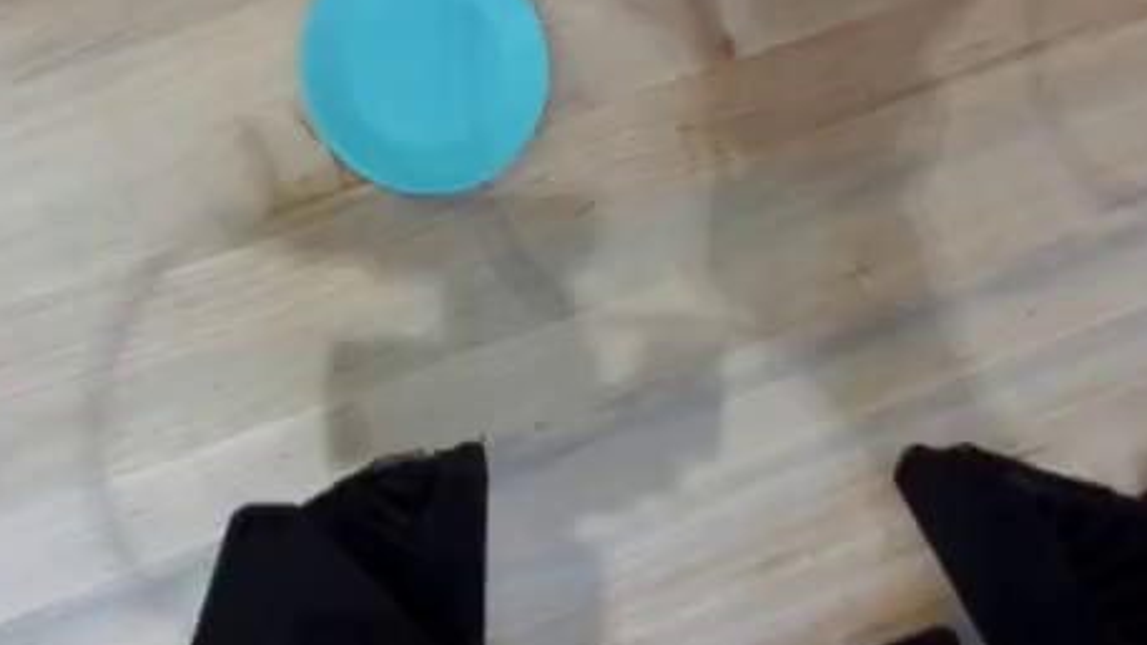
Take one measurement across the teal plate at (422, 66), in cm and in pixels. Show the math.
Actual span ≈ 11.5 cm
Opposite edges: (299, 67), (548, 67)
Span in the image = 548 - 299 = 249 px
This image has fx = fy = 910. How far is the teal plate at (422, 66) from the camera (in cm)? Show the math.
Depth = focal length × actual span / span in the image = 910 × 11.5 / 249 = 42.0 cm
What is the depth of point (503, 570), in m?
0.466
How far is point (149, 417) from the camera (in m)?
0.436
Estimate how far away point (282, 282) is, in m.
0.436
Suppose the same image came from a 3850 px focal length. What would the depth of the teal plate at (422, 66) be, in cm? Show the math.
Depth = focal length × actual span / span in the image = 3850 × 11.5 / 249 = 177.8 cm
